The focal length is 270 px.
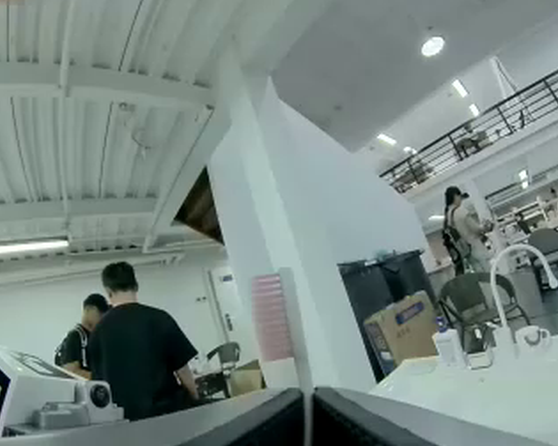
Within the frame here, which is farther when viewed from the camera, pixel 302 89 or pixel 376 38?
pixel 302 89

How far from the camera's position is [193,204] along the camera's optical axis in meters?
3.313

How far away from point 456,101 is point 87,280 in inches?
370.62

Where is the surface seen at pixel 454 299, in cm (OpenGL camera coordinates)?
(131.0, -55.6, -169.1)

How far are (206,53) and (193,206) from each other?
6.396 feet

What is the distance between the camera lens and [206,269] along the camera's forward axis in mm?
4625

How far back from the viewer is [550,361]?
476mm

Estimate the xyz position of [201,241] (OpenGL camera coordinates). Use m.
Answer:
(-1.304, -0.294, -4.440)

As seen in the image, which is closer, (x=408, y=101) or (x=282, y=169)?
(x=282, y=169)

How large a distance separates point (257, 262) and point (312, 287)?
0.843 metres

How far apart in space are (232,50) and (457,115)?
295.44 inches

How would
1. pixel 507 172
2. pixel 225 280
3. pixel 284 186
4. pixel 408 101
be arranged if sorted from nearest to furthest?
pixel 284 186, pixel 225 280, pixel 507 172, pixel 408 101

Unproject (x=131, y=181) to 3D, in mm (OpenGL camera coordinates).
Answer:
(-1589, 472, -2783)

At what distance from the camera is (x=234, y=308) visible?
431.2 centimetres

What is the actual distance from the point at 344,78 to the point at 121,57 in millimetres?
5942

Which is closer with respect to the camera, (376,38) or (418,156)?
(376,38)

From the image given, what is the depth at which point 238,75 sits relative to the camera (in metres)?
1.611

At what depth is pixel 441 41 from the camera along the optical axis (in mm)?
4540

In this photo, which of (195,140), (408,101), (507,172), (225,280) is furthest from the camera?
(408,101)

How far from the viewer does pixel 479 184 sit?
18.072ft

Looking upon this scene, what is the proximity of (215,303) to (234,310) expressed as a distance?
34.3cm

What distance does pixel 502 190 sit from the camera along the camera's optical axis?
5.111 m

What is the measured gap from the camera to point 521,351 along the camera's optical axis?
0.555 metres
